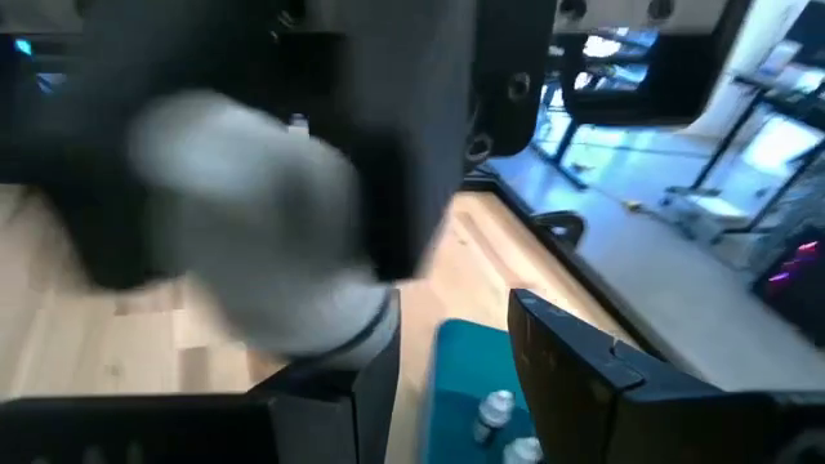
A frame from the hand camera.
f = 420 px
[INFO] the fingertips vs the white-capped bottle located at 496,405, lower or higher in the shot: Higher
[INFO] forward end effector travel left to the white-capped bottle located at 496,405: 12.6 centimetres
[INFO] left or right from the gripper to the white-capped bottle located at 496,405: Right
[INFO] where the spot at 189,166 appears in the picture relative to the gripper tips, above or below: Above
